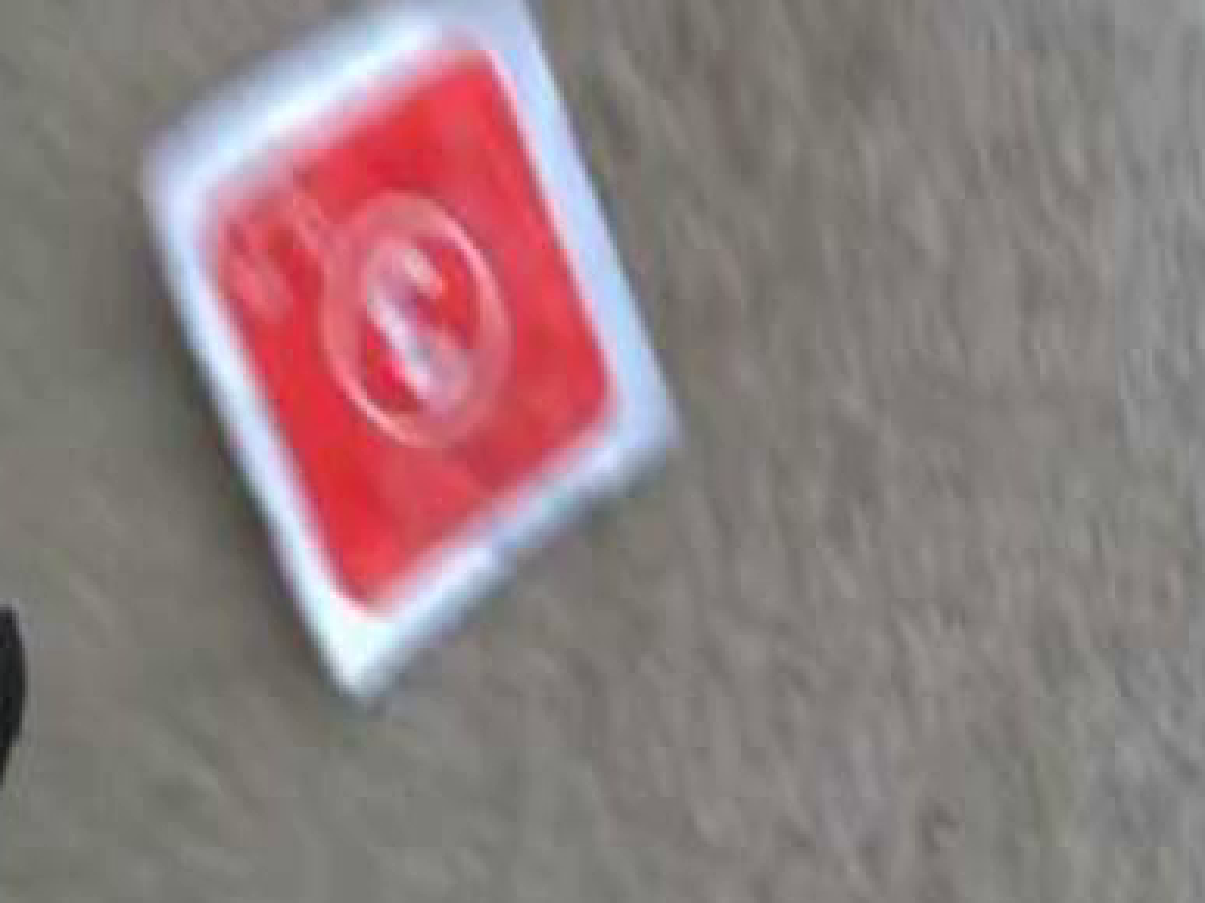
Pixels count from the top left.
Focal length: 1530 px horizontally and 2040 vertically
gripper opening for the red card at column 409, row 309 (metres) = 0.044
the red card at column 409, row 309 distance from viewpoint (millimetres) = 200
